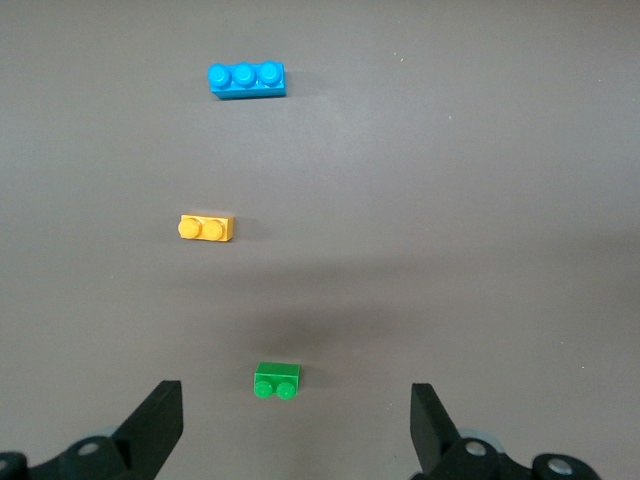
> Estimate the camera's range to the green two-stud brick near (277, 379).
559 millimeters
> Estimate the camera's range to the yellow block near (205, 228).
512 millimeters
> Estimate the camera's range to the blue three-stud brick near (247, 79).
481 millimeters
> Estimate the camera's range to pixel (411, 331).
580 millimeters
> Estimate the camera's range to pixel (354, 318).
576 millimeters
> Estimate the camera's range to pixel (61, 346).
579 millimeters
